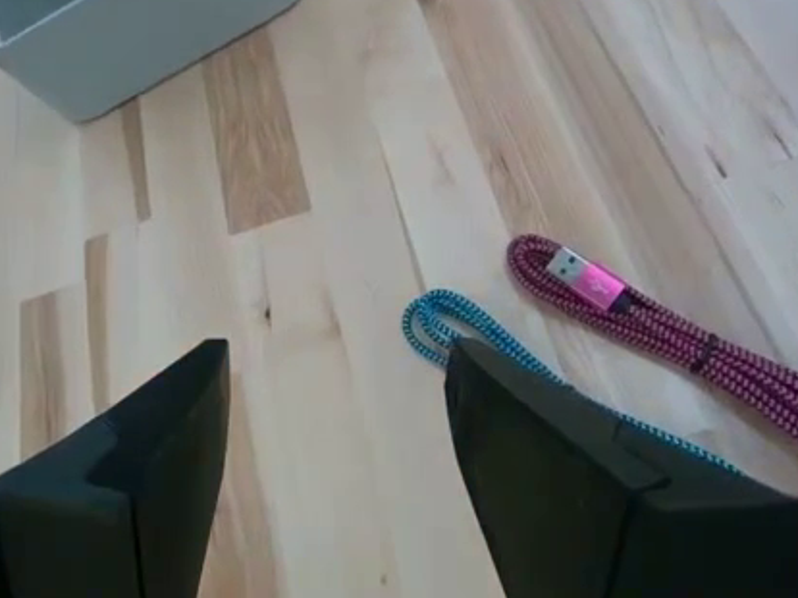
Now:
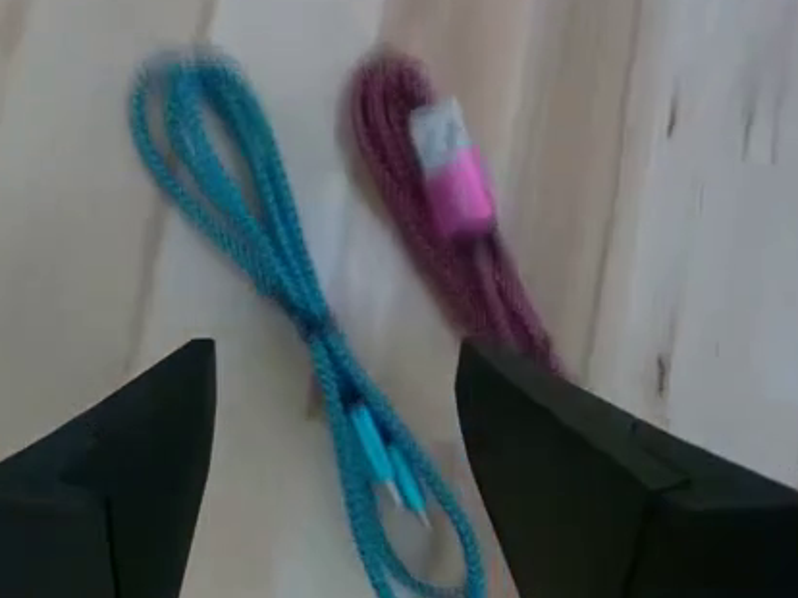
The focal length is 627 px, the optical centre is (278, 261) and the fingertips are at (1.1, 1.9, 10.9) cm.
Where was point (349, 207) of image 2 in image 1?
[547, 325]
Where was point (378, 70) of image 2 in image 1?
[514, 248]
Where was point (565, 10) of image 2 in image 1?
[605, 155]
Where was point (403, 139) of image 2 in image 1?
[550, 276]
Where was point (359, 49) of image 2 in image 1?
[501, 245]
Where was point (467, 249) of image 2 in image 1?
[623, 309]
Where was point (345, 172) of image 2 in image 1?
[535, 309]
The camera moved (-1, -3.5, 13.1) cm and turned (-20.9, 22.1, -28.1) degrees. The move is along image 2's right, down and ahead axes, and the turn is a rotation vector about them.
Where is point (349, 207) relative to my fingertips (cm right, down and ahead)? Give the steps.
In image 1: (547, 325)
Lens distortion: small
Without the rotation = (547, 325) rotated by (20.9, -22.1, 28.1) degrees = (295, 158)
Shift in x = 295 - 349 = -54 px
Pixels from centre = 295 - 278 = 17 px
Depth = (focal length · move right - pixels from centre · move ahead) / shift = (627 · (-1) - 17 · 13.1) / (-54) = (-627 - 222.7) / (-54) = -849.7 / (-54) = 15.7 cm
Right of the camera = (x - centre x) · depth / focal length = (349 - 278) · 15.7 / 627 = 1.8 cm
Down from the camera = (y - centre y) · depth / focal length = (207 - 261) · 15.7 / 627 = -1.4 cm
Offset = (right, down, depth) - fingertips = (1.8, -1.4, 15.7) - (1.1, 1.9, 10.9) = (0.7, -3.3, 4.8) cm
Between the fingers? no
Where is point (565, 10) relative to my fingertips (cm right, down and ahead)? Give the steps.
In image 1: (605, 155)
Lens distortion: small
Without the rotation = (605, 155) rotated by (20.9, -22.1, 28.1) degrees = (423, 44)
Shift in x = 423 - 565 = -142 px
Pixels from centre = 423 - 278 = 145 px
Depth = (focal length · move right - pixels from centre · move ahead) / shift = (627 · (-1) - 145 · 13.1) / (-142) = (-627 - 1899.5) / (-142) = -2526.5 / (-142) = 17.8 cm
Right of the camera = (x - centre x) · depth / focal length = (565 - 278) · 17.8 / 627 = 8.1 cm
Down from the camera = (y - centre y) · depth / focal length = (10 - 261) · 17.8 / 627 = -7.1 cm
Offset = (right, down, depth) - fingertips = (8.1, -7.1, 17.8) - (1.1, 1.9, 10.9) = (7.0, -9.0, 6.9) cm
Between the fingers? no
